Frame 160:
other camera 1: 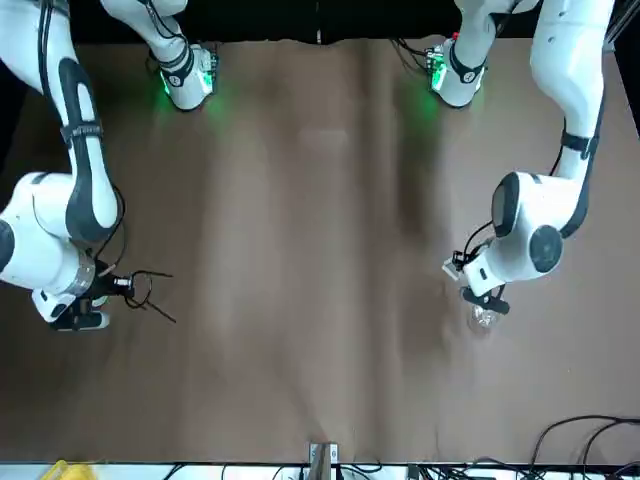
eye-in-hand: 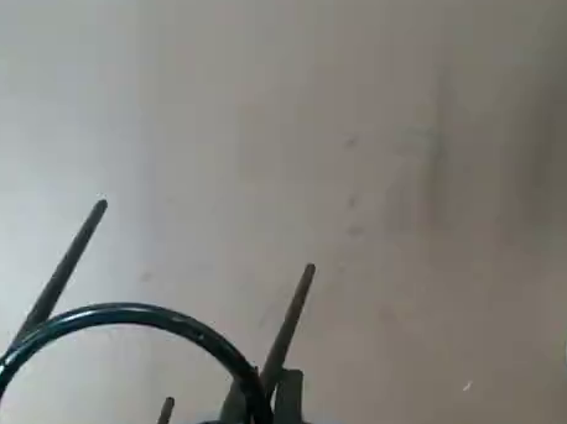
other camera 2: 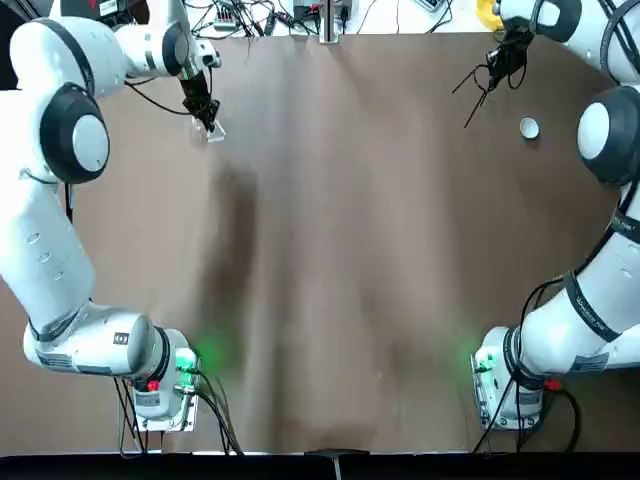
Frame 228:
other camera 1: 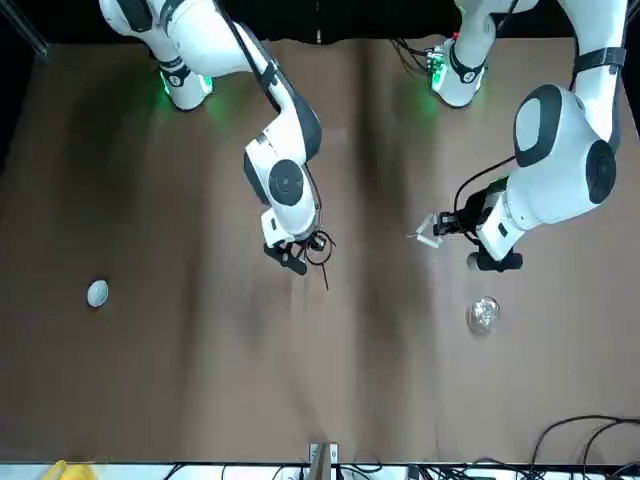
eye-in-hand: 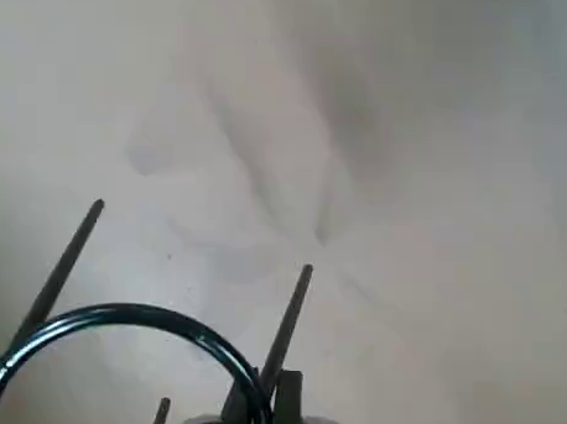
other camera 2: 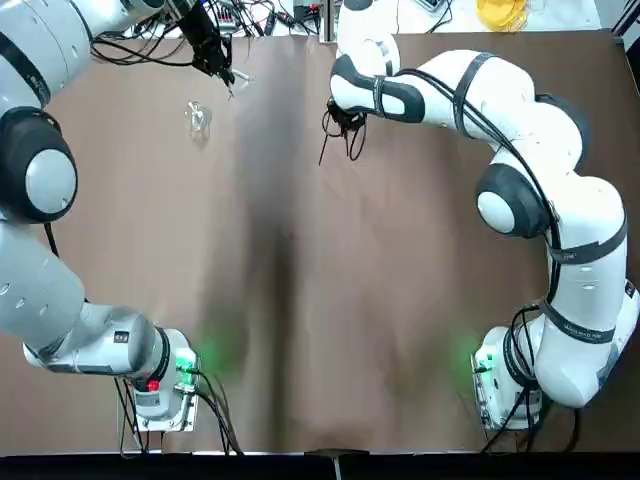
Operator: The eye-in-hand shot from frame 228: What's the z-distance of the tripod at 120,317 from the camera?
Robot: The camera is 0.136 m from the tripod at 120,317.
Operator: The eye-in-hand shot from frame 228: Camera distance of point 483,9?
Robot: I'd estimate 0.247 m.
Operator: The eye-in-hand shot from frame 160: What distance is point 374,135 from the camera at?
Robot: Somewhere near 0.304 m.
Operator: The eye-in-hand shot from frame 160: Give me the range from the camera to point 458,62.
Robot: About 0.291 m.
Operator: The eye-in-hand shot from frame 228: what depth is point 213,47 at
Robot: It's about 0.256 m away.
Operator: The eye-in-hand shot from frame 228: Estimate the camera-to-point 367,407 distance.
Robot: Estimated at 0.297 m.
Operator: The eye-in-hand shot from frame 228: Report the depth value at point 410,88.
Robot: Close to 0.256 m.
